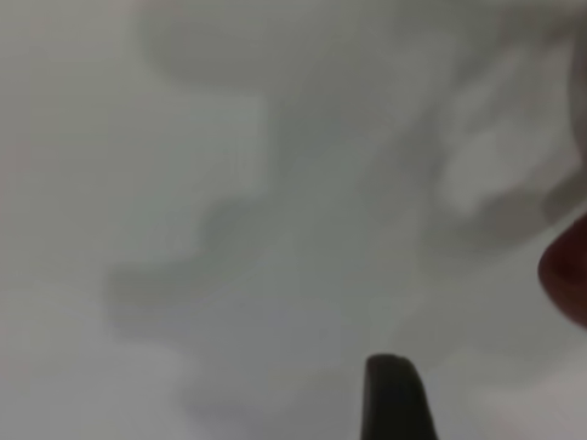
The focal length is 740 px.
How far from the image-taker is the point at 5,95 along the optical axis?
0.231 metres

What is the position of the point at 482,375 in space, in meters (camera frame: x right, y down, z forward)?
(0.061, 0.051, 0.244)

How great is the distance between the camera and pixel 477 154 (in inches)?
9.05

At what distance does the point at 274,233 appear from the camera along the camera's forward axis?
0.775 ft

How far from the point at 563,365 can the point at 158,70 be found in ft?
0.521

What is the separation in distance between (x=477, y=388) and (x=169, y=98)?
0.136m

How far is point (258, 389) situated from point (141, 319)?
0.046 meters

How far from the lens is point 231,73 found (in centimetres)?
22.7

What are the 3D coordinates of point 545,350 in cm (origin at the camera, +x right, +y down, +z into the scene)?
(8.1, 4.2, 24.2)

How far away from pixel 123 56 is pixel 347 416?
0.137 metres

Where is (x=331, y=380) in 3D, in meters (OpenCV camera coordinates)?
(0.013, 0.053, 0.246)

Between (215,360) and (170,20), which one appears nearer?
(170,20)

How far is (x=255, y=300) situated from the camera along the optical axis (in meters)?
0.241

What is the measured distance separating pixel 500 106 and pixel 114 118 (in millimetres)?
118

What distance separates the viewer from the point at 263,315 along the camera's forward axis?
0.794 feet

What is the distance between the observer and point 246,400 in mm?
248

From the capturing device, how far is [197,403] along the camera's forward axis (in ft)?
0.816

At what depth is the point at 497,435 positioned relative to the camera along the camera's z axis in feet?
0.813

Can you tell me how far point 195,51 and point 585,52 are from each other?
0.115m

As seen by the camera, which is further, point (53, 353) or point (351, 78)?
point (53, 353)
